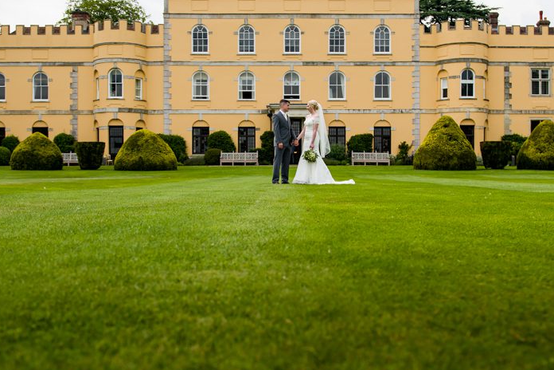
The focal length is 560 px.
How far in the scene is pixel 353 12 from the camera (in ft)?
132

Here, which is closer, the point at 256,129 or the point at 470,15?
the point at 256,129

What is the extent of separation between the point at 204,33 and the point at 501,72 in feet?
70.4

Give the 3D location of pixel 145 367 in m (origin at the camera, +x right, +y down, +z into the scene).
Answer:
(-0.57, 0.78, 2.43)

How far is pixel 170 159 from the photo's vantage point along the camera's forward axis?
26.0m

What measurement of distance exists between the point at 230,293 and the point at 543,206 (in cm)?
589

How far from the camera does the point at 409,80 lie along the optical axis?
40239 mm

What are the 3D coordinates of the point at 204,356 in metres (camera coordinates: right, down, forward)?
(-0.33, 0.77, 2.54)

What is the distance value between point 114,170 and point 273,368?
24.8 m

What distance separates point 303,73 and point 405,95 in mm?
7453

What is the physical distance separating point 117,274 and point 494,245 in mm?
3101

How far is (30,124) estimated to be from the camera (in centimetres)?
4128

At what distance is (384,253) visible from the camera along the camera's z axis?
14.5ft

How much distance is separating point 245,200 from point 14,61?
126 feet

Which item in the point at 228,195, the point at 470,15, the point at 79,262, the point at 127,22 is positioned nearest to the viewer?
the point at 79,262

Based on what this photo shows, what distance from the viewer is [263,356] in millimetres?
2524

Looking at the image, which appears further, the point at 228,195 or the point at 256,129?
the point at 256,129

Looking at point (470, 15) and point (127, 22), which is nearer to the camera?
point (127, 22)

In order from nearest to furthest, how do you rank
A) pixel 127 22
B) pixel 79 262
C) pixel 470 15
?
pixel 79 262 < pixel 127 22 < pixel 470 15

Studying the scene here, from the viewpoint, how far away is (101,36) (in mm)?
39636

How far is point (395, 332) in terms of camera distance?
2794mm

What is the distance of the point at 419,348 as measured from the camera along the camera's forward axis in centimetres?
261

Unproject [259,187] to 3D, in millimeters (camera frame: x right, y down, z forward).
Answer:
(-386, 61, 12259)
